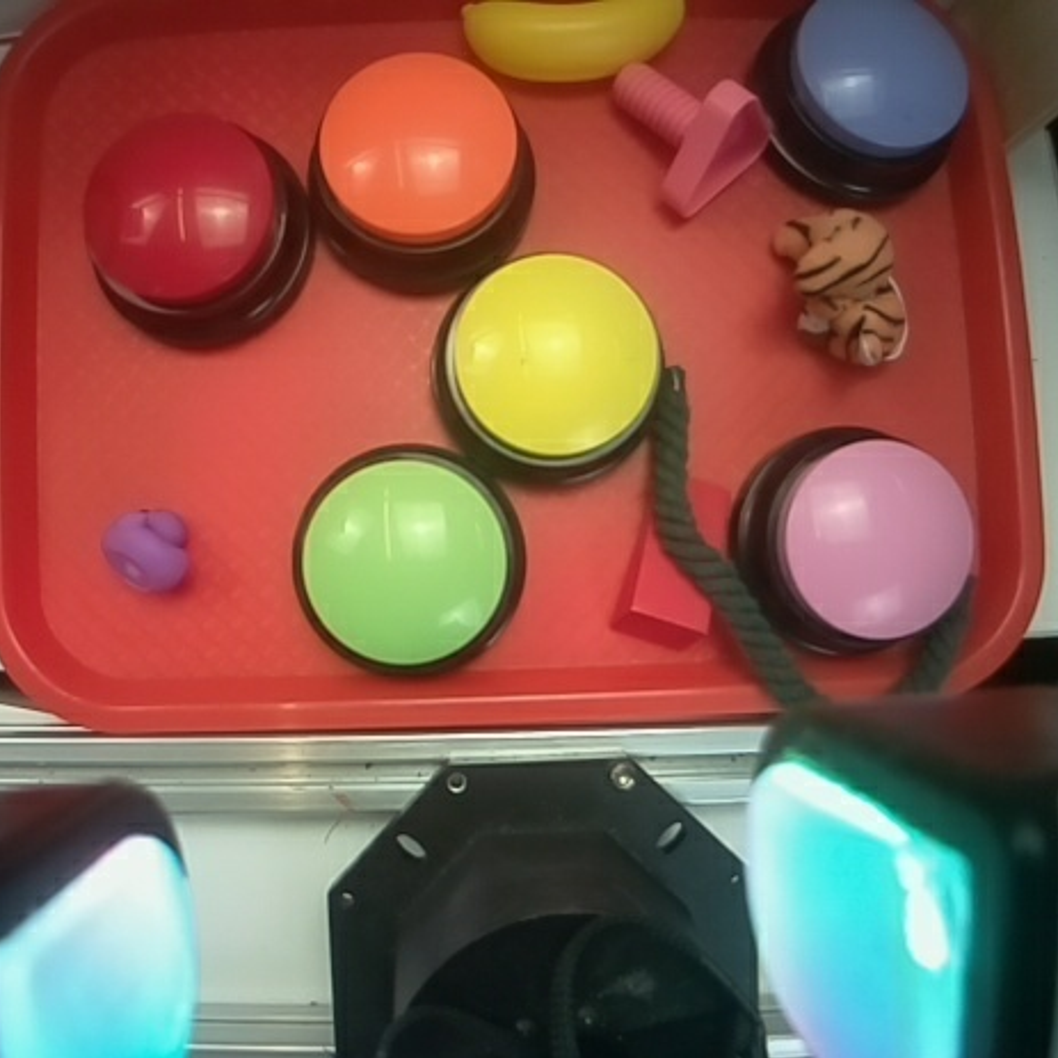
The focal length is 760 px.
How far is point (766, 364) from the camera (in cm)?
29.9
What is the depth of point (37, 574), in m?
0.31
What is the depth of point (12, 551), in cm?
30.5
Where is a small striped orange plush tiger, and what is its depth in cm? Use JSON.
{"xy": [846, 286], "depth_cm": 25.8}
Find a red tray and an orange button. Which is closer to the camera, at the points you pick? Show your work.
Red tray: at (35, 277), depth ≈ 31.6 cm
Orange button: at (423, 154), depth ≈ 27.2 cm
Depths: 27.2 < 31.6
Answer: orange button
